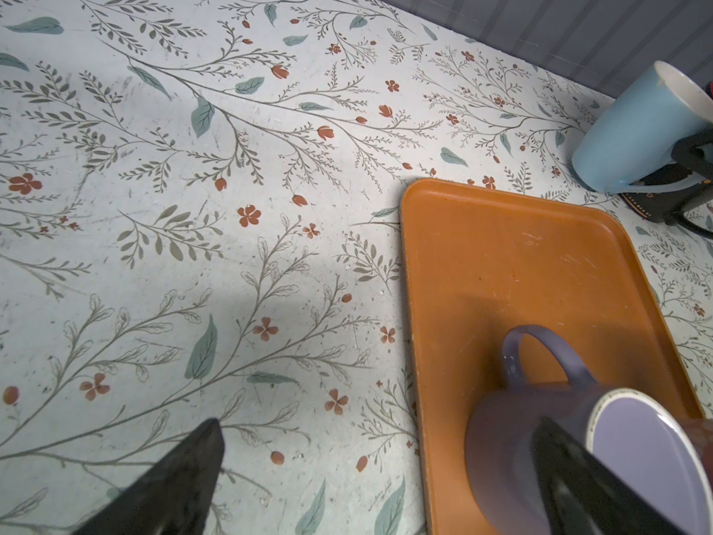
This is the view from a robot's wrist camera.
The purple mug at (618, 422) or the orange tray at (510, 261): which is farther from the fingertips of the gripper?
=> orange tray
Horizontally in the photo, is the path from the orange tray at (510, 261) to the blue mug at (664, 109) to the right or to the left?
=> right
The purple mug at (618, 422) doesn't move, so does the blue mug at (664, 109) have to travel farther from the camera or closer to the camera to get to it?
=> closer
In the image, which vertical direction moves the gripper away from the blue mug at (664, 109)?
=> down
